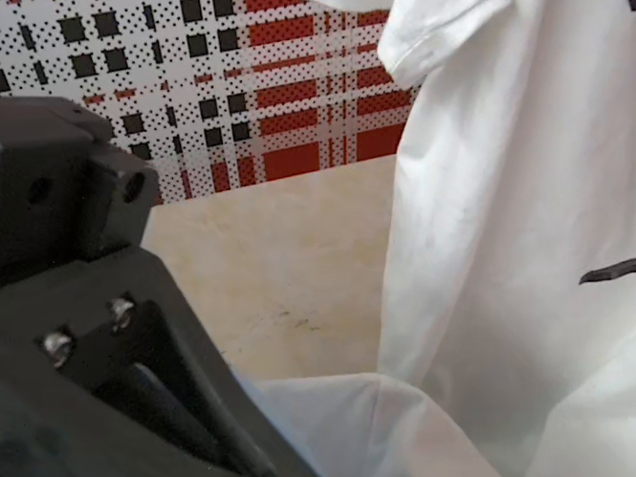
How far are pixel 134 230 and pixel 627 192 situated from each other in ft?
0.963

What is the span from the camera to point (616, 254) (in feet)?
1.237

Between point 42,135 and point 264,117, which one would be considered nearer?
point 42,135

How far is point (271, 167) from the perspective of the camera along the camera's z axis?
2.523 ft

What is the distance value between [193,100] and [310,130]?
0.140 metres

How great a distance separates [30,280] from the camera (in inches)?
5.03

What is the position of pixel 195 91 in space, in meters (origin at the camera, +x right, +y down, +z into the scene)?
(-0.127, -0.143, 0.682)

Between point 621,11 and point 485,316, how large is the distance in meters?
0.179

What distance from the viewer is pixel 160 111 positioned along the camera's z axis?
2.236 feet

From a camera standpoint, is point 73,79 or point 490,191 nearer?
point 490,191

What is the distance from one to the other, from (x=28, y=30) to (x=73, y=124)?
523mm

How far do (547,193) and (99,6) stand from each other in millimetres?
451

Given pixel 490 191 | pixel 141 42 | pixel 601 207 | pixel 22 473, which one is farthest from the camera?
pixel 141 42

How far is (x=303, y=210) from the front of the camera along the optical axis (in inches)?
26.77

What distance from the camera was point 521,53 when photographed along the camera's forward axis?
10.98 inches

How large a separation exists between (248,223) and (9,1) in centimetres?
28.2

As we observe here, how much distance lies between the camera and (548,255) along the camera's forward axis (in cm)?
37.1

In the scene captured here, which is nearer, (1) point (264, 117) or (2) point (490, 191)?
(2) point (490, 191)

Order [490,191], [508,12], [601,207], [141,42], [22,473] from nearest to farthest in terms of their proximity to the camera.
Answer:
[22,473]
[508,12]
[490,191]
[601,207]
[141,42]

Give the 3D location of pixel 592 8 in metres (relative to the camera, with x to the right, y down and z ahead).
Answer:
(0.120, -0.093, 0.283)

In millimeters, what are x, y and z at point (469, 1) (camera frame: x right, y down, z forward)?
(60, -86, 256)

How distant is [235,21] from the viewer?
65.0 centimetres

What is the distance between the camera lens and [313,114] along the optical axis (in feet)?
2.432
